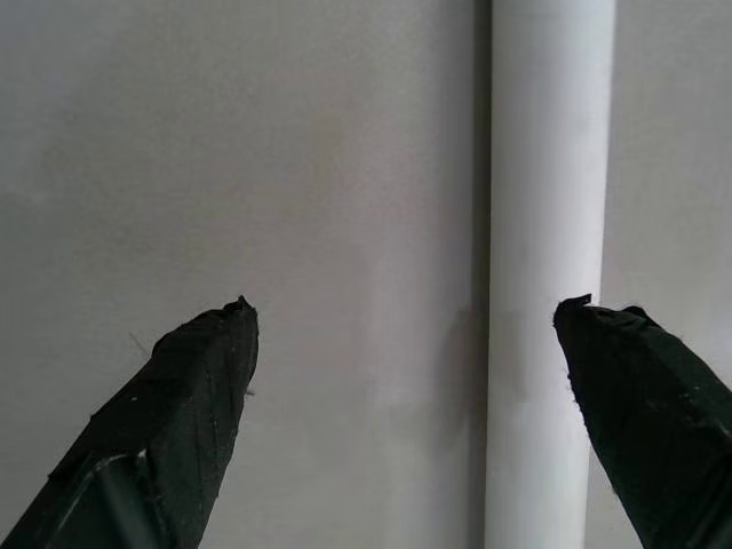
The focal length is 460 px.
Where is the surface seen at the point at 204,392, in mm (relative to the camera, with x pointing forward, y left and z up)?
(73, 26, -20)

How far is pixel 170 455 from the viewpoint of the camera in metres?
0.063

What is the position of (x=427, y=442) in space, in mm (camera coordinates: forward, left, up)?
(168, -23, -63)

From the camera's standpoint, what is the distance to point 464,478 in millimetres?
175

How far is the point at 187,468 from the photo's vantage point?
0.223 feet

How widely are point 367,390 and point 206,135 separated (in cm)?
9.5

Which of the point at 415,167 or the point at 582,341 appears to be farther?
the point at 415,167

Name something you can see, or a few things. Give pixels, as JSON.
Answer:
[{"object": "white tube", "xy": [548, 275]}]

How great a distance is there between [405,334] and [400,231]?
0.035 meters

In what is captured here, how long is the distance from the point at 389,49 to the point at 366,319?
0.082m

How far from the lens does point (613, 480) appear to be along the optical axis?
0.262ft

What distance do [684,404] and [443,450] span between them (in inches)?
4.64

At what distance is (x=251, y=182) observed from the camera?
0.131m

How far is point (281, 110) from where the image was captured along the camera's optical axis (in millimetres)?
129

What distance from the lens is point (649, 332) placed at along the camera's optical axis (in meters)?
0.078

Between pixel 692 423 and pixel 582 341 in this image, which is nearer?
pixel 692 423

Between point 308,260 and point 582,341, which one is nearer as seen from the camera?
point 582,341

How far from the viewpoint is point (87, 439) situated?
6.0 centimetres
